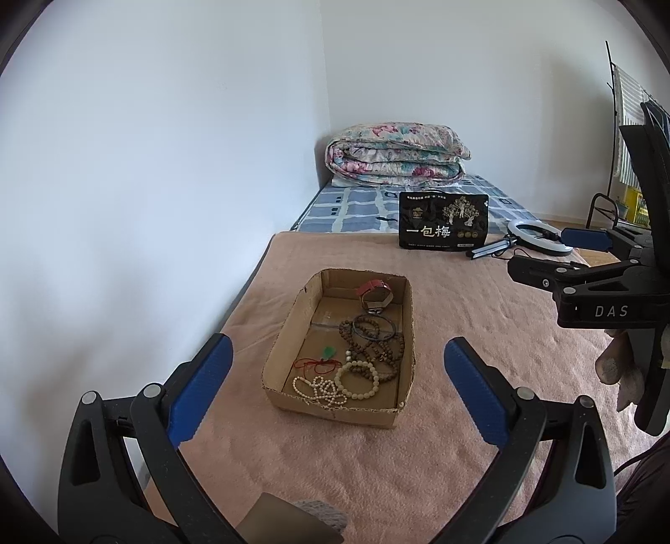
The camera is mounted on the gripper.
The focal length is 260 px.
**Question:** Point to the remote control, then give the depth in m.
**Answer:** can't see any remote control

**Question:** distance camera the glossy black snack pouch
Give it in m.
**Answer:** 0.595 m

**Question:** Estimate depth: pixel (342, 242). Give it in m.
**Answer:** 0.696 m

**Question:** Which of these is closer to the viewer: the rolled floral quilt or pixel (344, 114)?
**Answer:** the rolled floral quilt

